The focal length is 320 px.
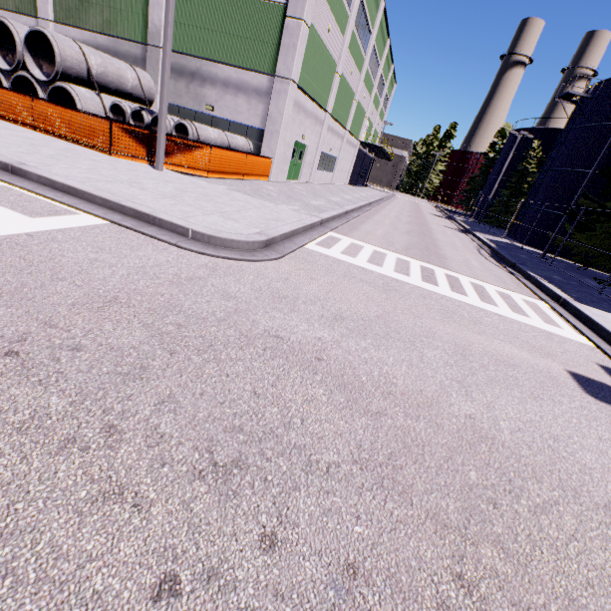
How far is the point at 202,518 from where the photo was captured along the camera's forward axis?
1779 mm

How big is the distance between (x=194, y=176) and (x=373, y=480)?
1293 cm

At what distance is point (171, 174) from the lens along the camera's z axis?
1054 centimetres

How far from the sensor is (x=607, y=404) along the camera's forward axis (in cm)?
436

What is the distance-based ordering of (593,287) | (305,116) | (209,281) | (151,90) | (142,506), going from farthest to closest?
(305,116), (151,90), (593,287), (209,281), (142,506)

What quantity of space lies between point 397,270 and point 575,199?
1758cm

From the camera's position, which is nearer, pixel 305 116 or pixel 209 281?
pixel 209 281

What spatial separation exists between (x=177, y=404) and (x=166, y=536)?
37.1 inches

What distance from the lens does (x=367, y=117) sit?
123 feet

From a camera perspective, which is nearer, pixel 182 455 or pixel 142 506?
pixel 142 506

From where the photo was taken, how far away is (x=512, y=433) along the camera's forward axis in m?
3.23

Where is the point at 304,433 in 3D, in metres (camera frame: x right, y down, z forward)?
(-0.01, 1.01, 2.52)

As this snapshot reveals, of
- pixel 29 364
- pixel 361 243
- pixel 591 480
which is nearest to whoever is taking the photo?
pixel 29 364

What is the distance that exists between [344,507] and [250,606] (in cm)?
76

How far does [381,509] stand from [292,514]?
0.61 meters

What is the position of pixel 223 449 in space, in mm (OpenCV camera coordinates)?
(-565, 992, 2206)

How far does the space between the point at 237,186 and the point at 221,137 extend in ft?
11.6

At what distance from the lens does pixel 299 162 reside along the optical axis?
22953 millimetres

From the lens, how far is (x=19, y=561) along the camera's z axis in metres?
1.43

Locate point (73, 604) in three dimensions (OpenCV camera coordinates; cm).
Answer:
(-99, 127, 135)

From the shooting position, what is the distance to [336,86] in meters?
23.3

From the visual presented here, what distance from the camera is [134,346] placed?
291 centimetres

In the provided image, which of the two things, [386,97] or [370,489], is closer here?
[370,489]
